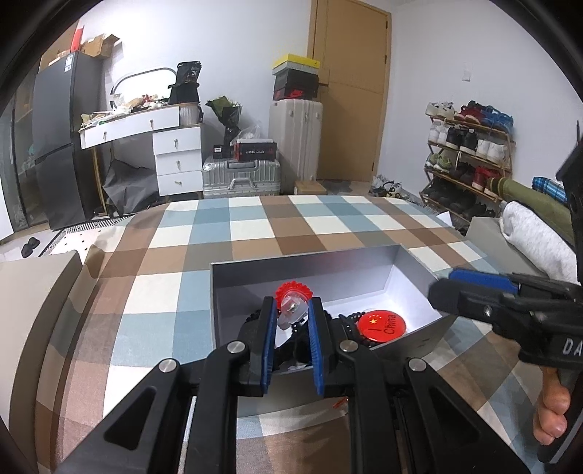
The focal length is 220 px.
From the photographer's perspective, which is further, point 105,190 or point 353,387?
point 105,190

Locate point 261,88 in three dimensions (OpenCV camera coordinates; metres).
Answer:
(-0.249, -1.318, 1.494)

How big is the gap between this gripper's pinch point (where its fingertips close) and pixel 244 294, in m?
0.064

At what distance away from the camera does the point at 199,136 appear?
1246 mm

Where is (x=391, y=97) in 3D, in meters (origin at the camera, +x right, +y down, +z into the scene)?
(1.024, -1.557, 1.746)

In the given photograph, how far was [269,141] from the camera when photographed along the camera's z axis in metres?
1.216

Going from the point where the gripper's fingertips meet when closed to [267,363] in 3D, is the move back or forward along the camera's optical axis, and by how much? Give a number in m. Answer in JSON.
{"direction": "back", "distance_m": 0.056}

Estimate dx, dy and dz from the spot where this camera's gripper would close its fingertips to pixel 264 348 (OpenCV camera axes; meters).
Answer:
(-0.010, 0.003, -0.051)

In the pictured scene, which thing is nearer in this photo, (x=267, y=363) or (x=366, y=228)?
(x=267, y=363)

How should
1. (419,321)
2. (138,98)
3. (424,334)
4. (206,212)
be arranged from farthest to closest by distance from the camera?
(138,98) > (206,212) > (419,321) > (424,334)

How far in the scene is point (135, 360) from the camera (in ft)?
0.457

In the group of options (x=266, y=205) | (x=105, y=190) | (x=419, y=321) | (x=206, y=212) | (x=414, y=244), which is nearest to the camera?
(x=419, y=321)

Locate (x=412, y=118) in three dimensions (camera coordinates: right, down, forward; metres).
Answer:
(1.114, -1.203, 1.596)

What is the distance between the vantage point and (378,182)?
78.91 inches

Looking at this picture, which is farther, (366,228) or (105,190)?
(105,190)

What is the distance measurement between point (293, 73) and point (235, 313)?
165.1 cm

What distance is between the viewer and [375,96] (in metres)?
1.777

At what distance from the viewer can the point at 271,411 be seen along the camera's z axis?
125 mm

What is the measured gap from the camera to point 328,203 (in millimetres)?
466

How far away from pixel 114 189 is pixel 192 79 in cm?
95.9

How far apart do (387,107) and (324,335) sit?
2518mm

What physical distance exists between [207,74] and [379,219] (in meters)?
1.814

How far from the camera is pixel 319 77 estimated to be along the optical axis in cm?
157.6

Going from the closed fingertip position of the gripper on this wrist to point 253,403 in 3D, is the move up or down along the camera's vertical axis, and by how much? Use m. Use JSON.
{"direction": "down", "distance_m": 0.056}

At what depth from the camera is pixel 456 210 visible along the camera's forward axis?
3.983ft

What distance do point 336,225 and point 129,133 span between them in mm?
1501

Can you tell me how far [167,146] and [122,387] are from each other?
1508mm
